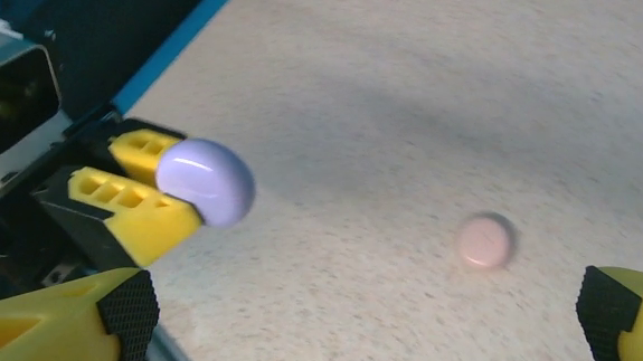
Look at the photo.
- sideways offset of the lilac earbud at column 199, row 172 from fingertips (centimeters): left: 7
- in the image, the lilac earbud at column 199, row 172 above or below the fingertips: above
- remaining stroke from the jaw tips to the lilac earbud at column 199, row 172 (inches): 4
